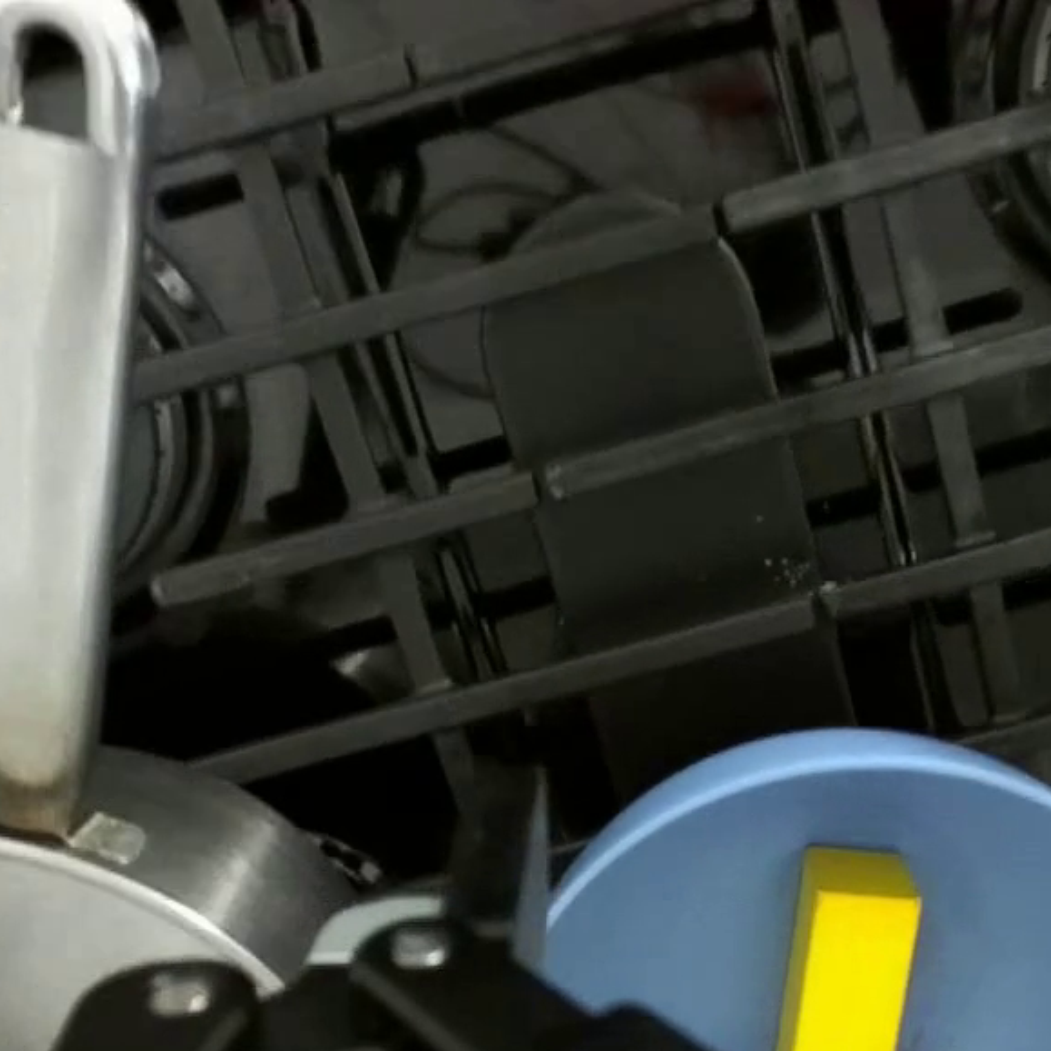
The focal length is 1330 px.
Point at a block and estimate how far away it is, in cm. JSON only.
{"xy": [852, 982], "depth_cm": 34.1}
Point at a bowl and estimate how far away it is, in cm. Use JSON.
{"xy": [1046, 942], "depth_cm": 34.6}
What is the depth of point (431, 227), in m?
0.328
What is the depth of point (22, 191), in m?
0.208
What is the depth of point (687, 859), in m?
0.363
